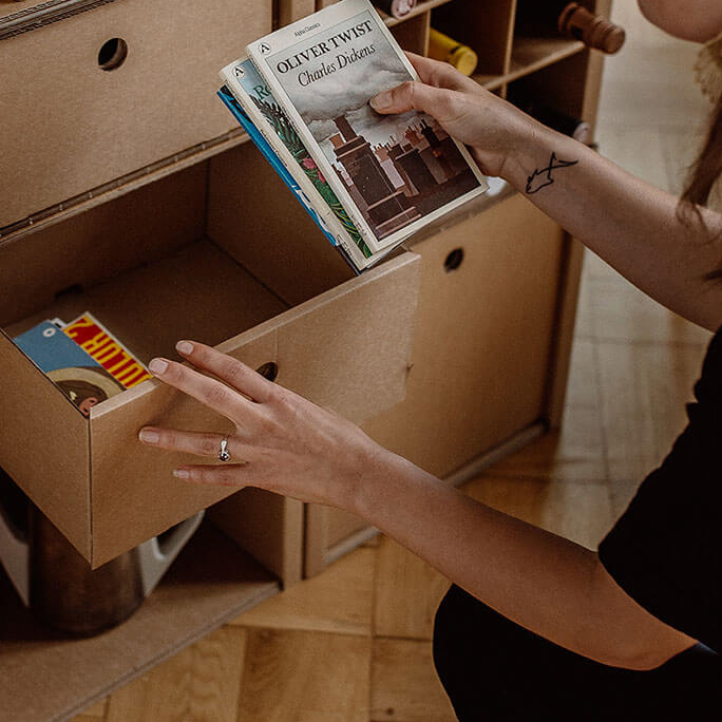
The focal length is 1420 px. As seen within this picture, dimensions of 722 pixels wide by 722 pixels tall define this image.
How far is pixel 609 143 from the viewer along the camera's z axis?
2727 mm

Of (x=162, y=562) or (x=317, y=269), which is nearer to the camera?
(x=317, y=269)

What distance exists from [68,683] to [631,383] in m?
0.98

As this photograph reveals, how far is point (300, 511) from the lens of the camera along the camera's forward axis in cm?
175

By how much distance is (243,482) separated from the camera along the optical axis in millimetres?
1154

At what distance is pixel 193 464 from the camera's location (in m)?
1.21

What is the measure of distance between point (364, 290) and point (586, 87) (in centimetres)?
62

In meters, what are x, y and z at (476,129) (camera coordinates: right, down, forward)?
(0.11, -0.21, 1.32)

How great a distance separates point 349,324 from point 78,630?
0.66m

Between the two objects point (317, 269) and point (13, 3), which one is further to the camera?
point (317, 269)

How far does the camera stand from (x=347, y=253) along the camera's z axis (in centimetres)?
125

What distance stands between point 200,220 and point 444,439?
0.48m

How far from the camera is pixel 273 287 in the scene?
1.57 m

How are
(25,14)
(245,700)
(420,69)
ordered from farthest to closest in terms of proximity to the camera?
(245,700)
(420,69)
(25,14)

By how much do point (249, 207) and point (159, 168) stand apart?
25 cm

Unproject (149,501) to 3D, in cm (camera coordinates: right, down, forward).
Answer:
(-19, 12, 125)

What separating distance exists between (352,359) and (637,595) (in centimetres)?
41

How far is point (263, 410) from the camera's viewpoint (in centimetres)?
112

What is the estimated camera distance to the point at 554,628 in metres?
1.08

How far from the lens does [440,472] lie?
76.8 inches

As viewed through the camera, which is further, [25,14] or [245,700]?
[245,700]

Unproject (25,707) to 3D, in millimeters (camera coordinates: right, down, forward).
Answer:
(-388, 402, 1635)

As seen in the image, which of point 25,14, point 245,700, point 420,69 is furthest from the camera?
point 245,700
